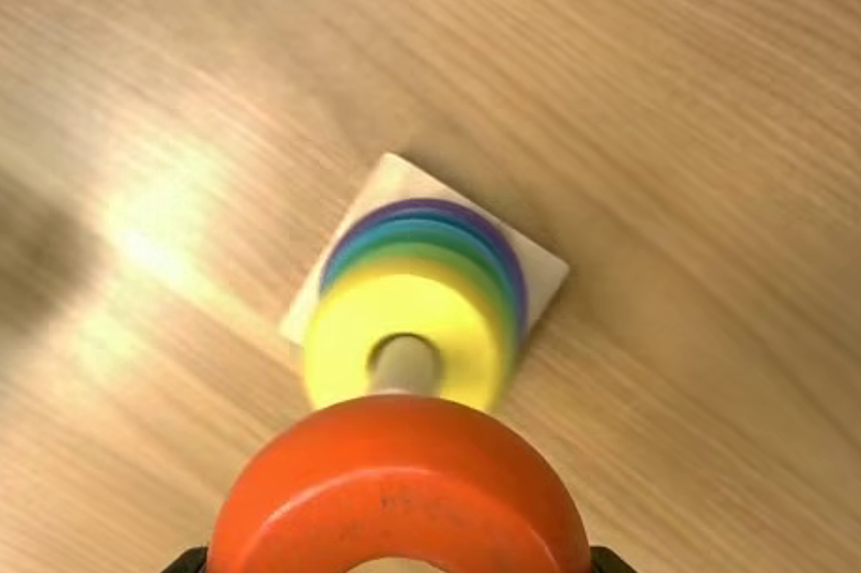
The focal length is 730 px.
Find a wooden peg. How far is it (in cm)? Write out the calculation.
Pixel: (403, 365)
Opposite edges: (371, 363), (442, 366)
Size in pixels = √((442 − 371)² + (366 − 363)²) = 71 px
Actual size ≈ 1.6 cm
Distance = focal length × actual size / size in pixels = 730 × 1.6 / 71 = 16.5 cm
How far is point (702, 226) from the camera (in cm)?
29.5
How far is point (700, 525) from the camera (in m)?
0.315
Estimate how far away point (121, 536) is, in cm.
32.8
